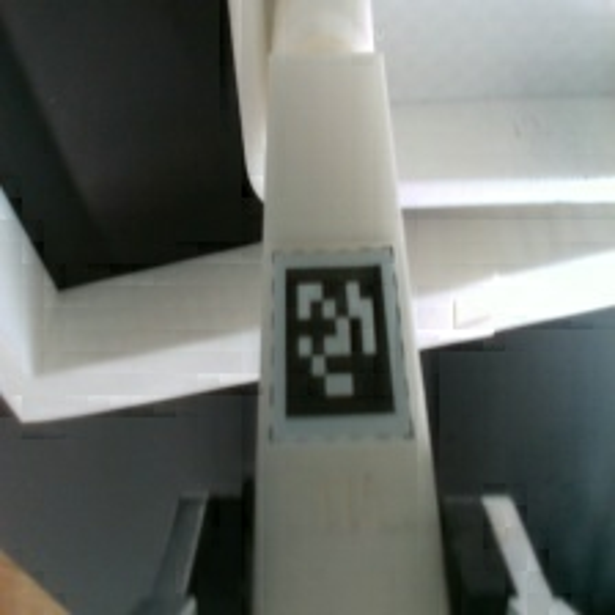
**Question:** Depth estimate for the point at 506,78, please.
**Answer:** 16.1 centimeters.

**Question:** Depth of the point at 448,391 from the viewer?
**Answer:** 25.3 centimeters.

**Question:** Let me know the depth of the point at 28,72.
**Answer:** 16.5 centimeters.

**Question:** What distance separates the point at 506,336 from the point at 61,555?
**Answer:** 36.1 centimeters.

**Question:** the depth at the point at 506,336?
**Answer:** 23.1 centimeters.

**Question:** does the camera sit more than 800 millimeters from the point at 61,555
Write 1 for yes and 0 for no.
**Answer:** 0

